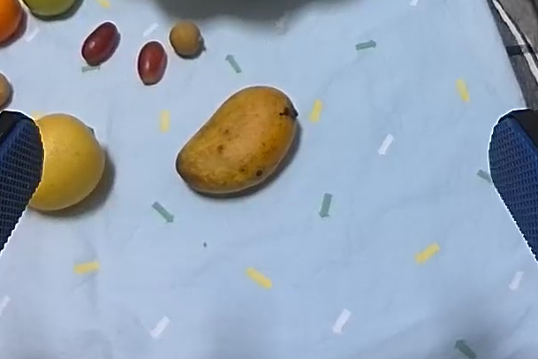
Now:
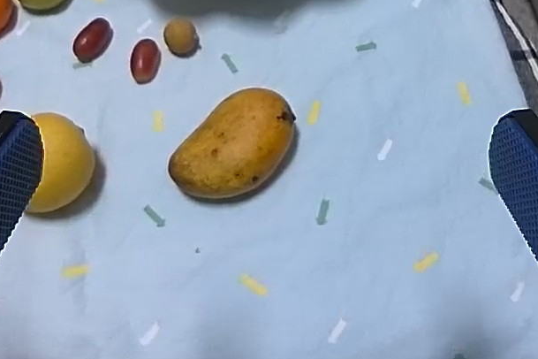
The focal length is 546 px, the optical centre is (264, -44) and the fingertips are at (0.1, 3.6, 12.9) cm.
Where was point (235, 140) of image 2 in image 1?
[239, 137]
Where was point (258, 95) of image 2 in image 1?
[261, 94]
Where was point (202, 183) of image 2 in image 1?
[209, 179]
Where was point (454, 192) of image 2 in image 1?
[455, 189]
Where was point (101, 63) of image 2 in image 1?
[109, 66]
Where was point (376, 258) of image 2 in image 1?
[379, 251]
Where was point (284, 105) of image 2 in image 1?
[287, 102]
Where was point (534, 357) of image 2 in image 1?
[533, 345]
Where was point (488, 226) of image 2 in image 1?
[488, 221]
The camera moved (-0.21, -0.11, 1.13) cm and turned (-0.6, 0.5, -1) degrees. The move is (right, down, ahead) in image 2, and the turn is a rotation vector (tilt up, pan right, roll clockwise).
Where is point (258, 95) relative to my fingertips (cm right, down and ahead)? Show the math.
Same point in image 1: (261, 94)
Lens distortion: small
Corrected for the turn = (261, 94) rotated by (0.6, -0.5, 1) degrees = (254, 88)
Shift in y = 88 - 95 = -7 px, too small to triangulate
Estimated depth: about 29.5 cm
Right of the camera: about -0.4 cm
Down from the camera: about 7.7 cm
From the fingertips = (right, down, depth) - fingertips = (-0.4, 7.7, 29.5) - (0.1, 3.6, 12.9) = (-0.5, 4.1, 16.6) cm
Would closing now pinch that exact spot? no
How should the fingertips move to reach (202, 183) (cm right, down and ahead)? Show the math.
Same point in image 1: (209, 179)
Lens distortion: too large to triangulate
Estimated depth: about 27.0 cm
Right of the camera: about -3.3 cm
Down from the camera: about 12.0 cm
From the fingertips = (right, down, depth) - fingertips = (-3.3, 12.0, 27.0) - (0.1, 3.6, 12.9) = (-3.4, 8.4, 14.1) cm
Would closing now pinch that exact spot? no
